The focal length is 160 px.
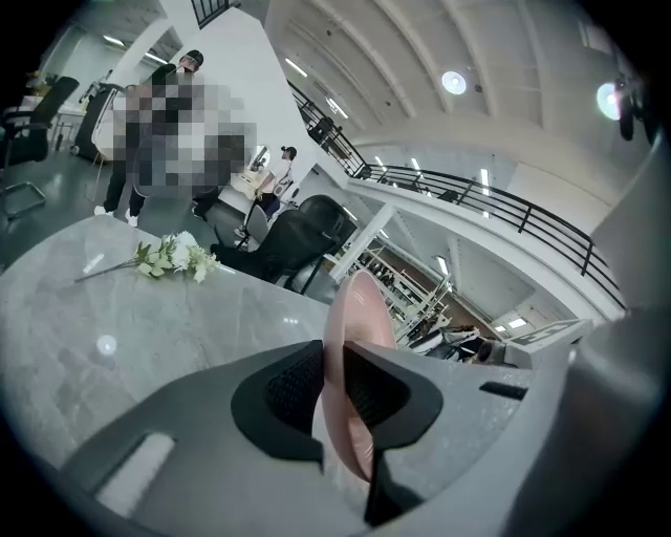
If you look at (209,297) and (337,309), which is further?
(209,297)

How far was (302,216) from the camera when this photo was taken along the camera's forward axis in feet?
2.33

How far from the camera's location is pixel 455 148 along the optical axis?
9.520 feet

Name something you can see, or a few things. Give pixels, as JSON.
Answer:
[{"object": "plate", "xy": [361, 316]}]

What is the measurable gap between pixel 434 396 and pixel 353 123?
6.98 metres

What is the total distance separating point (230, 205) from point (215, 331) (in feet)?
11.09

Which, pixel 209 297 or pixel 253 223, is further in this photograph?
pixel 253 223

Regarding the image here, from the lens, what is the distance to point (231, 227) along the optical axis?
2.43m

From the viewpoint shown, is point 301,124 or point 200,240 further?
point 301,124

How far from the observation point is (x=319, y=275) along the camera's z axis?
142.27 inches

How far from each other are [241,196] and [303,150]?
1616 mm

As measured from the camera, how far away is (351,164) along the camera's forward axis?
486.7 centimetres

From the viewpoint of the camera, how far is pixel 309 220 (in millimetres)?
741

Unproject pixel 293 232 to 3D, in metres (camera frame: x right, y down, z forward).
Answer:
(-0.195, -0.154, 0.734)

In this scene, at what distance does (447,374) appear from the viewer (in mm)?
54

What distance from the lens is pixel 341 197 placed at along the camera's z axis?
5481 mm

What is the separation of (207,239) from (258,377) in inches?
90.39

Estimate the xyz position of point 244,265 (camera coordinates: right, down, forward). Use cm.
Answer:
(-52.1, 0.9, 85.3)
